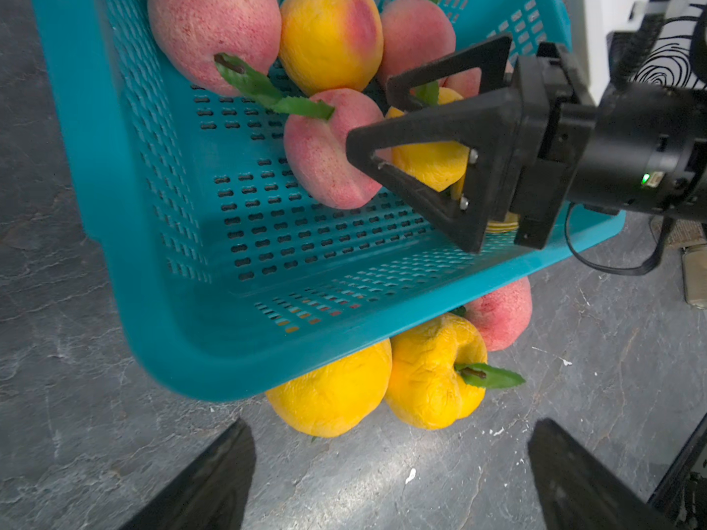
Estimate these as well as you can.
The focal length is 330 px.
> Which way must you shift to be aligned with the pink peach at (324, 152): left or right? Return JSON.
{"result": "left"}
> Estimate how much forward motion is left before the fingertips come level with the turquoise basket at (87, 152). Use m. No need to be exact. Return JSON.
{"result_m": 0.05}
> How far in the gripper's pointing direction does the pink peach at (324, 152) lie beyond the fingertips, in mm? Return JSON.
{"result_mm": 138}
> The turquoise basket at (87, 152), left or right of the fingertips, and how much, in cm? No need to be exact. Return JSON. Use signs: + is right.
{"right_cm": -10}
